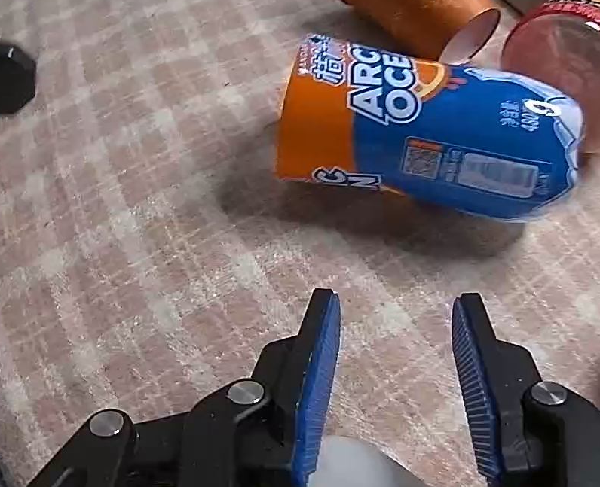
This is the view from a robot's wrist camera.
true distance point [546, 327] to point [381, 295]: 76 millimeters.
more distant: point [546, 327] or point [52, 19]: Point [52, 19].
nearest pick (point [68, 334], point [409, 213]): Point [68, 334].
